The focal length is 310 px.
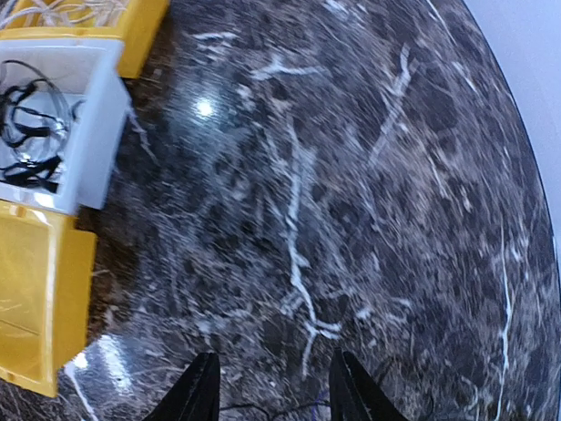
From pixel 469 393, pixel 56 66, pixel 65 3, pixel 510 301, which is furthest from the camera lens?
pixel 510 301

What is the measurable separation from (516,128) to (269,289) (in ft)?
1.26

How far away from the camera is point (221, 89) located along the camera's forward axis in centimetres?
26.0

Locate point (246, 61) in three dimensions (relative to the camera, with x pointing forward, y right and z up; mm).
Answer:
(268, -31, 139)

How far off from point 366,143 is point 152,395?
0.969ft

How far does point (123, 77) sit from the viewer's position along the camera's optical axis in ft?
0.79

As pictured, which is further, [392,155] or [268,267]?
[392,155]

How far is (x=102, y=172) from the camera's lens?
0.22 metres

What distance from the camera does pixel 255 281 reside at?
24.6 cm

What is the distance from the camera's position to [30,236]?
0.21 metres

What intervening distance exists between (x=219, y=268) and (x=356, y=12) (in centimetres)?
31.0

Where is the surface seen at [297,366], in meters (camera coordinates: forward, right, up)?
(0.243, 0.015, -0.133)

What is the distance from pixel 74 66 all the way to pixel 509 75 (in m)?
0.53

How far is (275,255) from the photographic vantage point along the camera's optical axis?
25.2 cm

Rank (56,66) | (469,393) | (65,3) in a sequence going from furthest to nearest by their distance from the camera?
(469,393)
(65,3)
(56,66)

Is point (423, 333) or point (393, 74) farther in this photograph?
point (393, 74)

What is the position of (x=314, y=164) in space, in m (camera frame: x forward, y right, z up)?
(0.267, 0.030, 0.040)

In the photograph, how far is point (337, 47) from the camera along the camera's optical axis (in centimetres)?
28.8

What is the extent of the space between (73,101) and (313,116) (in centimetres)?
22.3

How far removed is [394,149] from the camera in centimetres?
28.5

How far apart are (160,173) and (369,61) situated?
9.25 inches

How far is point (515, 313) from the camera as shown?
0.30 metres

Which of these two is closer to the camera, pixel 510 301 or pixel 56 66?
pixel 56 66
